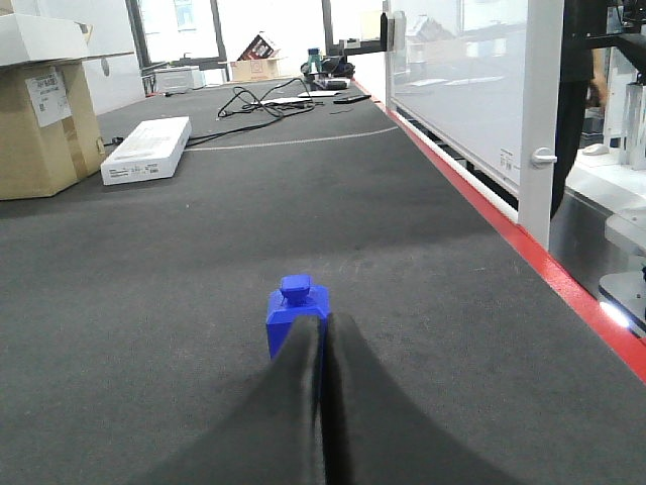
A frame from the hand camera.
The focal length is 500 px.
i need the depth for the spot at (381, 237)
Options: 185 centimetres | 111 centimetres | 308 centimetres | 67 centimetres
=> 67 centimetres
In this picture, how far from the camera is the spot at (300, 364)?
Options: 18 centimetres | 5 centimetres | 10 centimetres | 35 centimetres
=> 10 centimetres
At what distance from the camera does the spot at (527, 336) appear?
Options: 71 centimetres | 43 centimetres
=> 43 centimetres
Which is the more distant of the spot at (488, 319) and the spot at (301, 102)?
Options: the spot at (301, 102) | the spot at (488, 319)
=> the spot at (301, 102)
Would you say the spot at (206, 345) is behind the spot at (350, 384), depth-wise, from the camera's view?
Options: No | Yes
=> Yes
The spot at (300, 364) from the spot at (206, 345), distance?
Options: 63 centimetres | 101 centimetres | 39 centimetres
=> 39 centimetres
